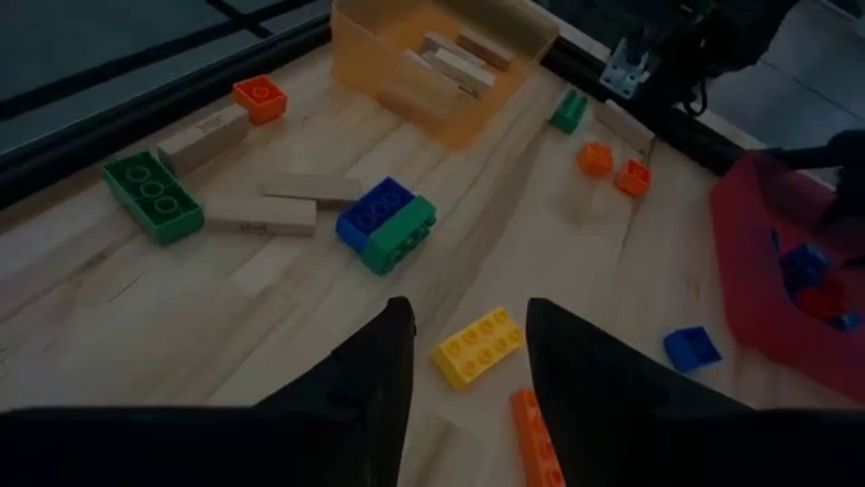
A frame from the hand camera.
Q: Which side should I shove the orange brick at (260, 95) from, left or right, so it slides out of the frame across the more distant side edge?
A: Left
Q: A scanner reads this picture one horizontal line at a time, beginning with the bottom line. Which of the green block at (145, 187) or the yellow brick at (479, 345) does it reach first?
A: The yellow brick
Q: Which side, right or left, should the arm veer to avoid clipping the blue block at (692, 352)?
A: Left
Q: Scanning upward from the bottom edge of the image, which of the yellow brick at (479, 345) or the orange brick at (260, 95) do you hit first?
A: The yellow brick
Q: To find the yellow brick at (479, 345) in the image after spotting the orange brick at (260, 95), should I look left or right?
A: Right
